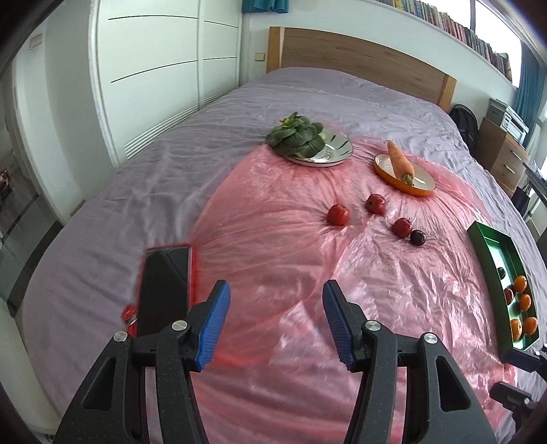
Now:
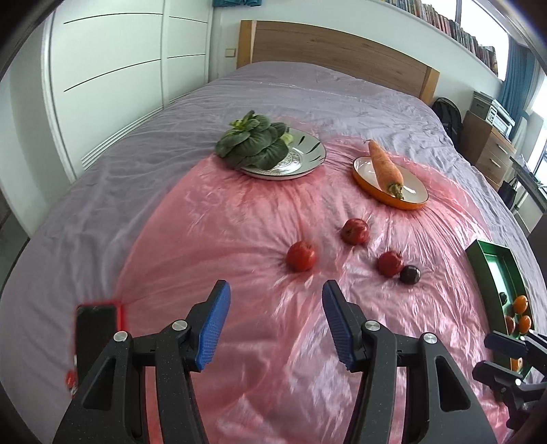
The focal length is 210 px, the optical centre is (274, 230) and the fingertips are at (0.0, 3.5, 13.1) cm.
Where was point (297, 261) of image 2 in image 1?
[335, 217]
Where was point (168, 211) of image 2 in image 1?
[236, 180]
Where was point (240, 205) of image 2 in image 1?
[292, 179]
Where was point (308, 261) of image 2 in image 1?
[343, 218]
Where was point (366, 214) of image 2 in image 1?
[384, 194]
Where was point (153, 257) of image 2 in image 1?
[226, 210]
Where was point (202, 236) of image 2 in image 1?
[266, 197]
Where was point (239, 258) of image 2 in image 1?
[293, 213]
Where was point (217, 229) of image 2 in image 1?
[277, 193]
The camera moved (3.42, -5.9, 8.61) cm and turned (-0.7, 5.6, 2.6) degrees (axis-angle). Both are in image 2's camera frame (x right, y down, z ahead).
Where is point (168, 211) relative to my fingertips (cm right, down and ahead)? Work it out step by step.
Match in image 1: (236, 180)
Lens distortion: too large to triangulate
Depth ≈ 22.9 cm
Right of the camera ≈ -12.8 cm
Down from the camera ≈ -2.3 cm
Offset = (right, down, depth) - fingertips = (-12.8, -2.3, 22.9) - (0.0, 3.5, 13.1) = (-12.8, -5.8, 9.8) cm
Between the fingers? no
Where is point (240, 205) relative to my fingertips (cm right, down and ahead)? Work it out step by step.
Match in image 1: (292, 179)
Lens distortion: small
With the camera's turn undone = (292, 179) rotated by (0.7, -5.6, -2.6) degrees = (269, 176)
Parallax in x = 269 - 240 = 29 px
Pixels from centre = 269 - 274 = -5 px
Depth = (focal length × move right - pixels from centre × move ahead) / parallax = (210 × 3.42 - (-5) × 8.61) / 29 = (718.2 - (-43.05)) / 29 = 761.25 / 29 = 26.2 cm
Right of the camera = (x - centre x) × depth / focal length = (240 - 274) × 26.2 / 210 = -4.2 cm
Down from the camera = (y - centre y) × depth / focal length = (205 - 230) × 26.2 / 210 = -3.1 cm
Offset = (right, down, depth) - fingertips = (-4.2, -3.1, 26.2) - (0.0, 3.5, 13.1) = (-4.2, -6.6, 13.1) cm
Between the fingers? no
